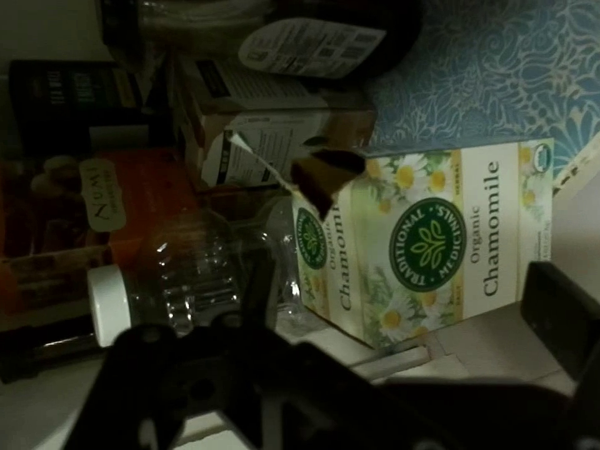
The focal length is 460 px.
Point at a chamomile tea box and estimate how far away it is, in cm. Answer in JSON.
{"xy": [451, 232], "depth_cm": 19.7}
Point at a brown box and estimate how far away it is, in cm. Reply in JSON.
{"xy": [276, 132], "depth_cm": 31.1}
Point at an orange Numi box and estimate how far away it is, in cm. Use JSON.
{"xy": [89, 213], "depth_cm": 30.0}
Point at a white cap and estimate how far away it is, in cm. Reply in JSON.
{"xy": [110, 306], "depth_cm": 21.8}
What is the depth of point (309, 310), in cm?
24.2
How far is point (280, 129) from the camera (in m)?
0.311
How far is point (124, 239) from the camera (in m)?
0.297
